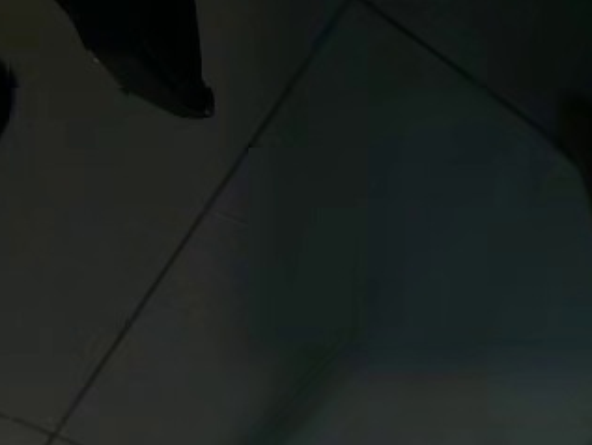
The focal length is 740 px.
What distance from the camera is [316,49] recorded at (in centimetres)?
67.0

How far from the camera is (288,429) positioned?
867 mm

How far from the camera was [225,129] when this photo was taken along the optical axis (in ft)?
2.294

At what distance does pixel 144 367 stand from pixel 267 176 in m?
0.256

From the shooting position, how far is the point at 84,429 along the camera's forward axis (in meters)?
0.846

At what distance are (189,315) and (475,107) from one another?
36.1cm

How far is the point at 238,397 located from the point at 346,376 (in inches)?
4.79

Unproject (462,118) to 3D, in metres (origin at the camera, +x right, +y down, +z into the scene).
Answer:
(0.160, -0.100, 0.698)

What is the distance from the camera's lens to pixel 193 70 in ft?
0.344

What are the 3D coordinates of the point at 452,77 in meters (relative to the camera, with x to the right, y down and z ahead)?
(0.148, -0.136, 0.682)

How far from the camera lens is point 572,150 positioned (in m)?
0.688

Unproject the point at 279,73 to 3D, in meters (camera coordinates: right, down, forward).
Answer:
(-0.015, -0.136, 0.679)

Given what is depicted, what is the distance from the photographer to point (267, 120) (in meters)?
0.698

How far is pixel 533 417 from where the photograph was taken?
853 mm

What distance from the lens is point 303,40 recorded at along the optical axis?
2.186 ft
